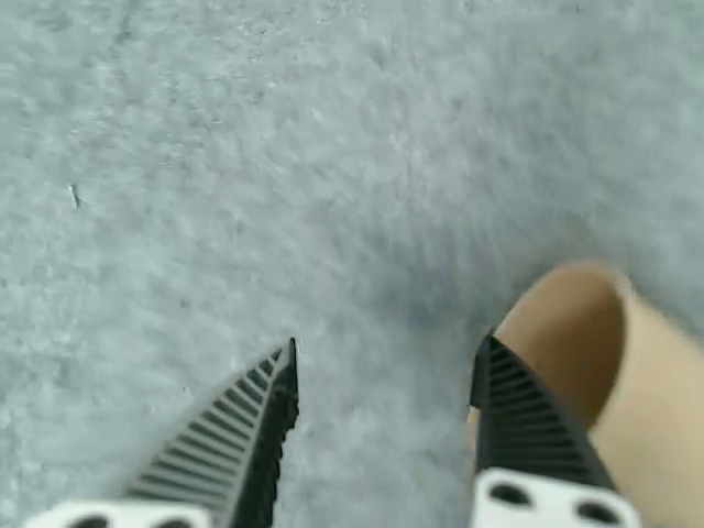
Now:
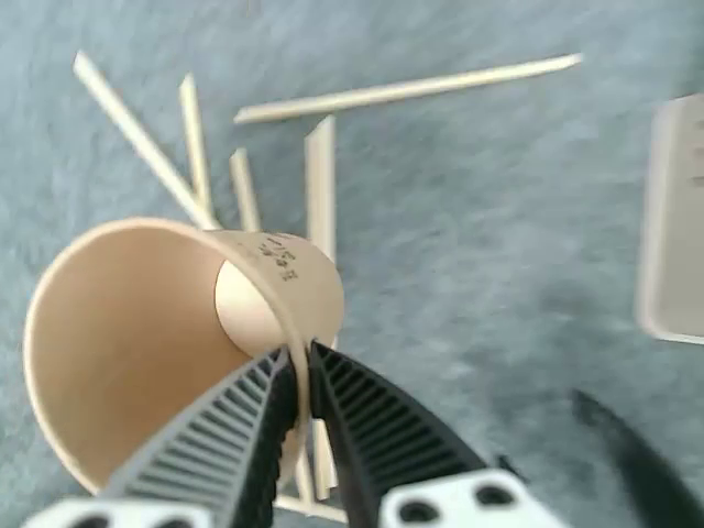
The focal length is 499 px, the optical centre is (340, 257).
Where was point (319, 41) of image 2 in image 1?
out of view
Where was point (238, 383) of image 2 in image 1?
on the gripper
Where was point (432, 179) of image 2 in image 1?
out of view
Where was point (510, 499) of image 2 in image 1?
on the gripper
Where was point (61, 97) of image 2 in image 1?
out of view
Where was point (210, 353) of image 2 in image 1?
out of view
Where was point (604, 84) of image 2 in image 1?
out of view
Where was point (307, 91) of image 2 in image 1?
out of view
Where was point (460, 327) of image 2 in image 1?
out of view
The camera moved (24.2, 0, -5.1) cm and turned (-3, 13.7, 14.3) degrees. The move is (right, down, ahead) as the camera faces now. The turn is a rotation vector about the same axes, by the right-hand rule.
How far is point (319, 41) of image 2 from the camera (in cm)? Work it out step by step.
Match in image 1: out of view, so can't triangulate
Depth by eye ~ 25.3 cm
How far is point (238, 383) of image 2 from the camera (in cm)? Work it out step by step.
Match in image 1: it moves with the camera, so can't triangulate
Depth by eye ~ 10.3 cm
